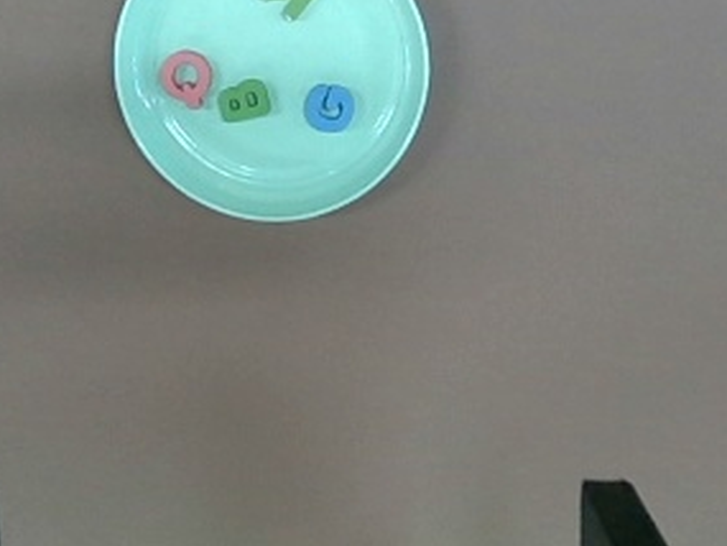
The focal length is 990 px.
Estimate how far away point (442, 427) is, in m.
0.69
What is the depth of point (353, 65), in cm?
63.8
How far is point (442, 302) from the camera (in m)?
0.67
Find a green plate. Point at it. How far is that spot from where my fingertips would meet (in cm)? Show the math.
Where the fingertips would meet: at (289, 501), depth: about 16.4 cm
Green plate: at (279, 3), depth: about 63.2 cm
Forward = object depth - fingertip depth = 63.2 - 16.4 = 46.8 cm
Right of the fingertips: about -3.7 cm
Down from the fingertips: about -14.8 cm
Distance = sqrt(forward^2 + right^2 + down^2) = sqrt(46.8^2 + (-3.7)^2 + (-14.8)^2) = 49.2 cm
